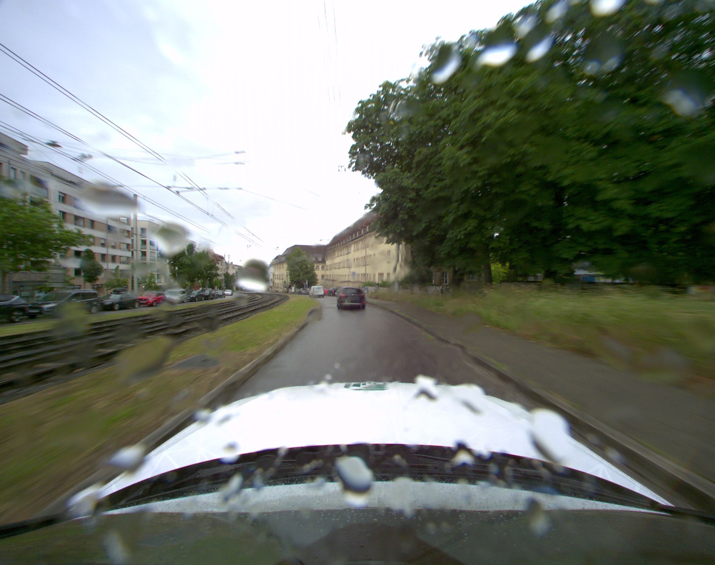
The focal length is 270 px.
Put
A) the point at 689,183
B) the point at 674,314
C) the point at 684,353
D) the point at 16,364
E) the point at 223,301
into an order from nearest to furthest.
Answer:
the point at 684,353 → the point at 674,314 → the point at 16,364 → the point at 689,183 → the point at 223,301

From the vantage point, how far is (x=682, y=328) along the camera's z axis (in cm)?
418

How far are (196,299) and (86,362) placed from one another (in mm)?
36197

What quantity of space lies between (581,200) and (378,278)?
42215 mm

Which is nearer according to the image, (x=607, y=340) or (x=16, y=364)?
(x=607, y=340)

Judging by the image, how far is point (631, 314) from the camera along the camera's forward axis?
14.8 ft

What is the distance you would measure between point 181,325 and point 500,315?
12804 millimetres

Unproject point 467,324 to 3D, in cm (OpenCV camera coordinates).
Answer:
(351, 142, 892)

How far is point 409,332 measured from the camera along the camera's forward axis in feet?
27.9

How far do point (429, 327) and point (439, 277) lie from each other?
3597 centimetres

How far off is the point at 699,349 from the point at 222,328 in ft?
36.7

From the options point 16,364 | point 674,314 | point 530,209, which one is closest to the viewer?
point 674,314

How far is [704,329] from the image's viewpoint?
4044 millimetres

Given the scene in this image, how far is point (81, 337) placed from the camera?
8866mm

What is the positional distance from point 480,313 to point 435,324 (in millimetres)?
1835

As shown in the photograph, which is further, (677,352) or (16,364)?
(16,364)

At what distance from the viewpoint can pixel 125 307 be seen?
2336 cm

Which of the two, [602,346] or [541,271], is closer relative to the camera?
[602,346]

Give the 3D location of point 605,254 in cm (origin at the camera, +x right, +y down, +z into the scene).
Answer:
(931, -101, 1024)

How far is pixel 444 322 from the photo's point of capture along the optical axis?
943cm

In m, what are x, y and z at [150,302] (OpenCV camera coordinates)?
(-21.29, 2.10, 26.87)

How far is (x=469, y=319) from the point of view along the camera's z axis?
9.97 meters

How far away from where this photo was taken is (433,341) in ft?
23.6
